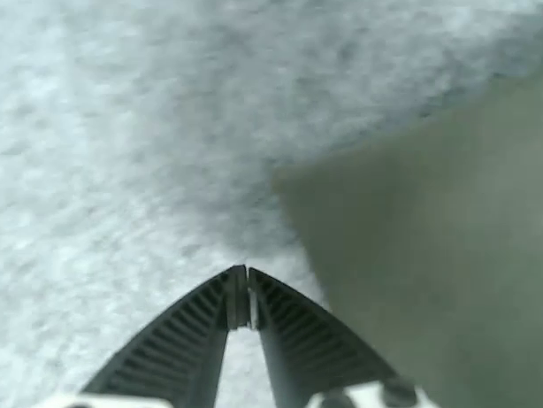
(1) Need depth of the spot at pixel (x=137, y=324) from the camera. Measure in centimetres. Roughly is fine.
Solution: It's about 18 centimeters away.
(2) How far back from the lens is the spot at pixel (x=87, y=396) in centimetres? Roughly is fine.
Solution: It's about 8 centimeters away.
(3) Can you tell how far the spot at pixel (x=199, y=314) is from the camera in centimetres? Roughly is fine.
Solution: 11 centimeters or so.
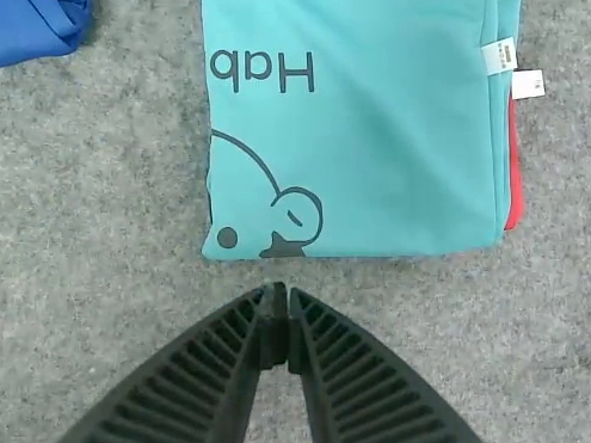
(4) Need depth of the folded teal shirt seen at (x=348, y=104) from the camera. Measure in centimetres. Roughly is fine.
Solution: It's about 25 centimeters away.
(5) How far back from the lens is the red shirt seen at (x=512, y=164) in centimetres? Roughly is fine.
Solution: It's about 27 centimeters away.
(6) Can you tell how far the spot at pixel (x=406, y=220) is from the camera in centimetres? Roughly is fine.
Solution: 26 centimeters or so.
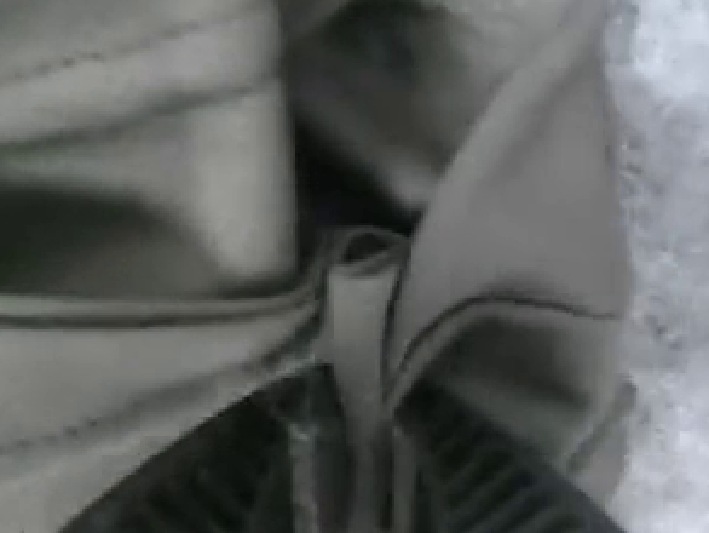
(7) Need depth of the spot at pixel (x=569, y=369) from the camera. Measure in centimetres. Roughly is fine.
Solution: It's about 14 centimeters away.
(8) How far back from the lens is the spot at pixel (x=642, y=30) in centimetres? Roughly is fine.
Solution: It's about 13 centimeters away.
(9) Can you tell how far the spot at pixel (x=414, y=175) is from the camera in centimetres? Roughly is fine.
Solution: 13 centimeters or so.
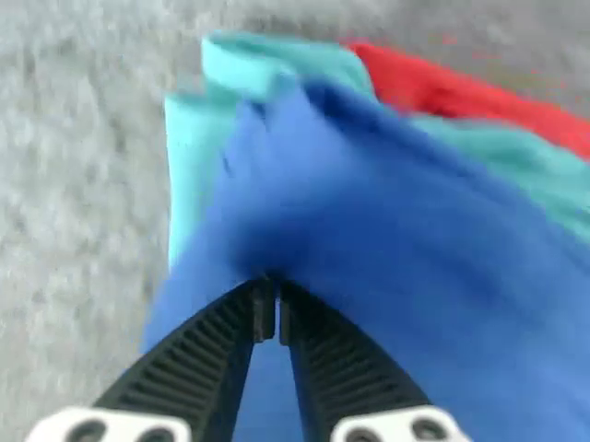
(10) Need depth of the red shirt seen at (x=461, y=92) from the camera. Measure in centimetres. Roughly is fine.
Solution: It's about 16 centimeters away.
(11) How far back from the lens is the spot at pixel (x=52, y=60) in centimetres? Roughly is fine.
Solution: It's about 15 centimeters away.
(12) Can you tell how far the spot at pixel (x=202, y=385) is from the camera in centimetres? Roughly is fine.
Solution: 9 centimeters or so.
